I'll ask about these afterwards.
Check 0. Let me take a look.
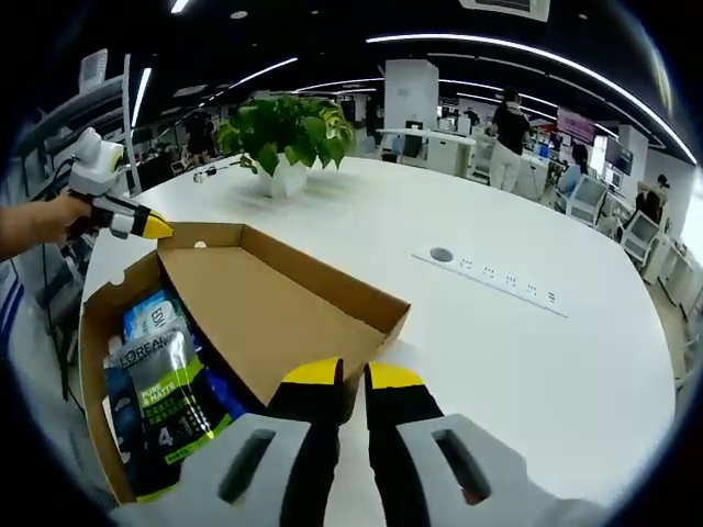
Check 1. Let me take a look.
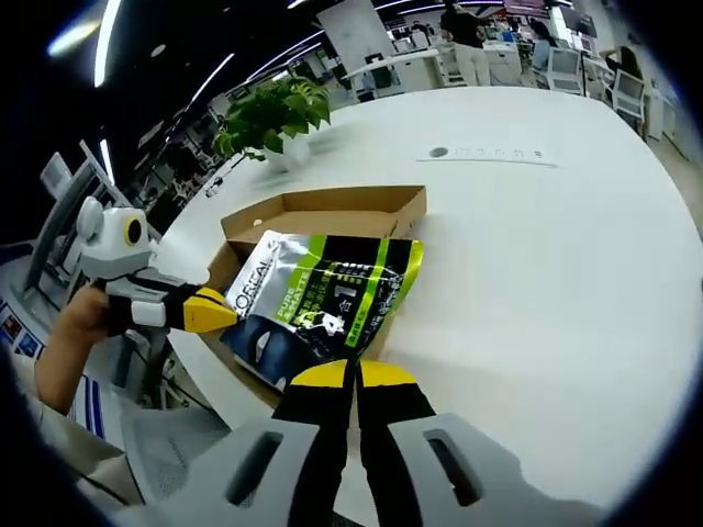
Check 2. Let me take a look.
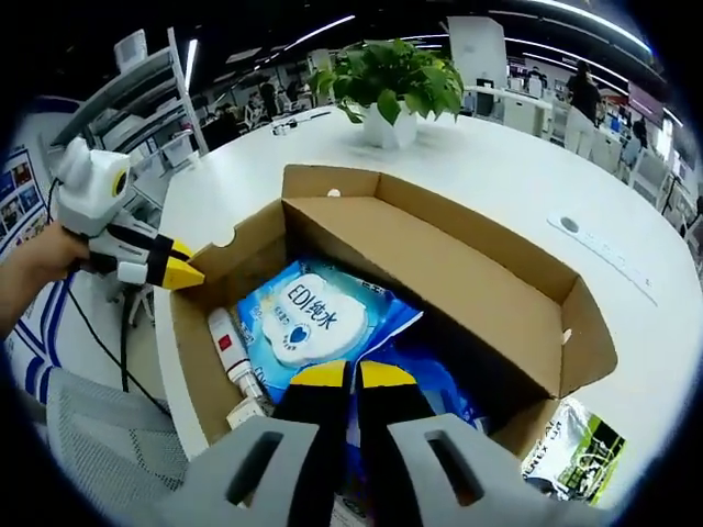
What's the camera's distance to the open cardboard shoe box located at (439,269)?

It's about 0.5 ft away.

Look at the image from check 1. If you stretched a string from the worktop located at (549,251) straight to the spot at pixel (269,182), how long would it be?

~2.5 ft

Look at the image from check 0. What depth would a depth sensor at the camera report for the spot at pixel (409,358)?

That's 0.7 ft.

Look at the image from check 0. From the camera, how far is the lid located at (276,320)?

I'd say 0.6 ft.

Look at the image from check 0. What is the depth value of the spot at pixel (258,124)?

Around 1.4 ft.

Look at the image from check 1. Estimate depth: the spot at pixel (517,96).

The depth is 1.6 ft.

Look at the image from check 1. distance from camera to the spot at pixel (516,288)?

Close to 0.7 ft.

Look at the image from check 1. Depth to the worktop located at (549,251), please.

It's 0.7 ft away.

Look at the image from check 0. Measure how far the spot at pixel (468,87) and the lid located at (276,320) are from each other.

The distance is about 22.3 ft.

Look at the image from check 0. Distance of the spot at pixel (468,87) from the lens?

I'd say 13.8 ft.

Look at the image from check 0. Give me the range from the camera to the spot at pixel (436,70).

Maybe 12.8 ft.

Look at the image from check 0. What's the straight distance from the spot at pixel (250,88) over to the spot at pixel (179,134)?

The distance is about 7.4 ft.

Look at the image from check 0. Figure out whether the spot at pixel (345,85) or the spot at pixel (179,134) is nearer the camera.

The spot at pixel (179,134).

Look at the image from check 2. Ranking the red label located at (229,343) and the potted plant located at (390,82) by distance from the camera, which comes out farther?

It would be the potted plant.

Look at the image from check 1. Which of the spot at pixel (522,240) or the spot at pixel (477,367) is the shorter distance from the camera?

It's the spot at pixel (477,367).

